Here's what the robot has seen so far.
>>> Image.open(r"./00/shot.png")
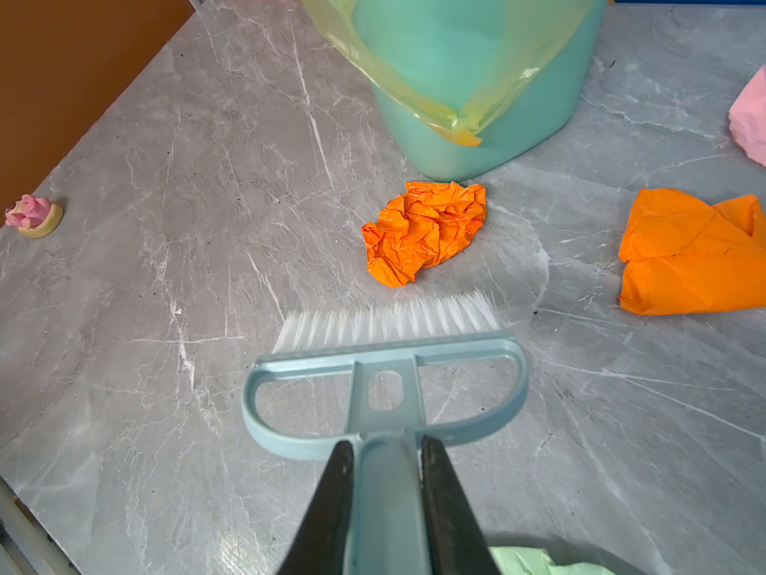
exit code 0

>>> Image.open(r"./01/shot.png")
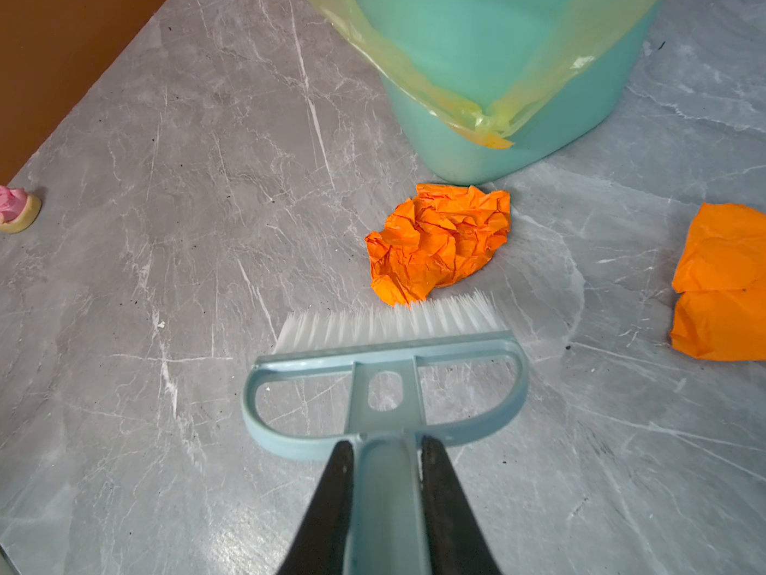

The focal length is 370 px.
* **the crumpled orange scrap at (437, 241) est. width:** 0.083 m
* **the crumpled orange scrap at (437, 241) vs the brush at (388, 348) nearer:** the brush
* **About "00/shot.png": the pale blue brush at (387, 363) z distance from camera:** 0.132 m
